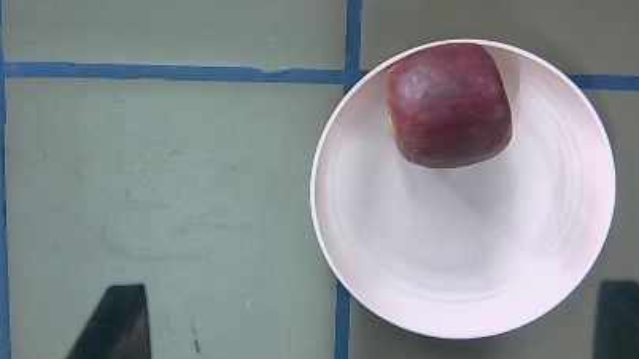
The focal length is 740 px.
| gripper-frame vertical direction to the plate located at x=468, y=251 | down |
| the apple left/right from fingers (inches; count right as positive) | +2 |
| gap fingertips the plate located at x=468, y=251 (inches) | 14 |
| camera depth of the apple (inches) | 17 |
